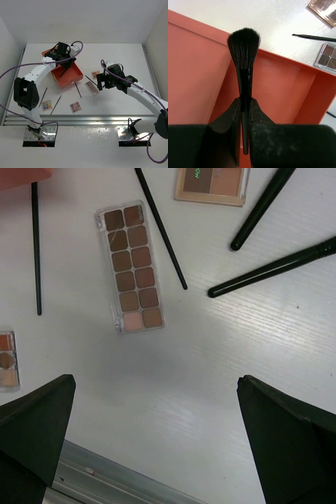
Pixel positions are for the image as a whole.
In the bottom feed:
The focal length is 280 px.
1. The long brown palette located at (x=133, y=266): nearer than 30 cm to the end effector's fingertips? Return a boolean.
true
